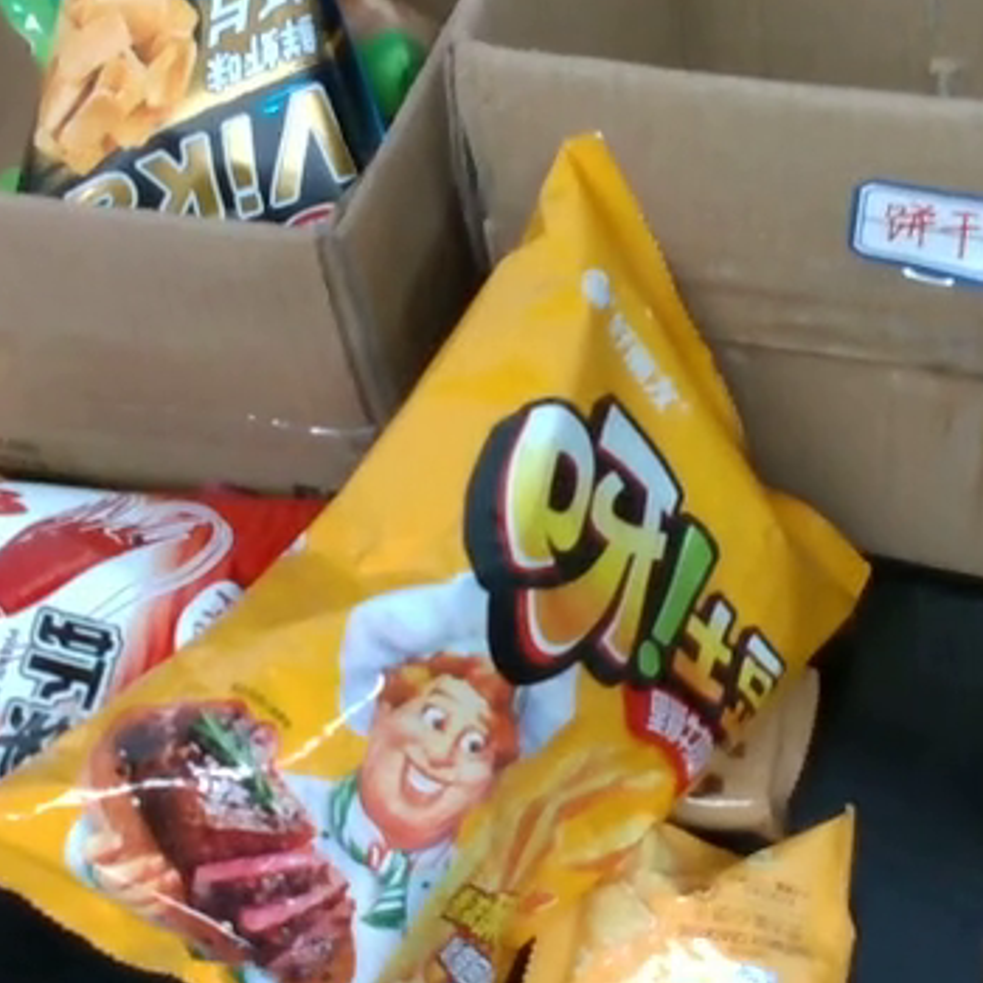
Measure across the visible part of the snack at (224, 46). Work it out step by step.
Physical size ≈ 10.4 cm
Opposite edges: (55, 35), (355, 55)
Size in pixels = sqrt((355 - 55)^2 + (55 - 35)^2) = 301 px
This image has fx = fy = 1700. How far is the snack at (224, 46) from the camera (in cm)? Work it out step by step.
Depth = focal length * physical size / size in pixels = 1700 * 10.4 / 301 = 58.7 cm
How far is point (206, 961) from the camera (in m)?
0.411
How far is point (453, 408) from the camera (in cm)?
44.6
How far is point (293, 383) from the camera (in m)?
0.531
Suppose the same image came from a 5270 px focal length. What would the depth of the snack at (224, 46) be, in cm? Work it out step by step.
Depth = focal length * physical size / size in pixels = 5270 * 10.4 / 301 = 182.1 cm
